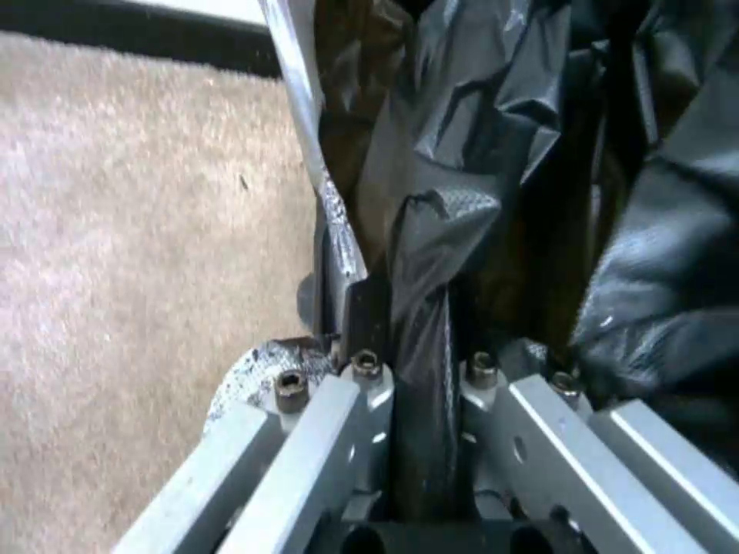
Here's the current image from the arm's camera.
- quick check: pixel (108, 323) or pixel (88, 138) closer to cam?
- It's pixel (108, 323).
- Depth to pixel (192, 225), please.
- Somewhere near 39.6 cm.
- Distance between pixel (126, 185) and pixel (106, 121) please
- I'd say 7.3 cm.
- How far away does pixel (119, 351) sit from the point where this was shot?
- Roughly 33.6 cm.
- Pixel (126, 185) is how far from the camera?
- 39.6 cm, roughly.
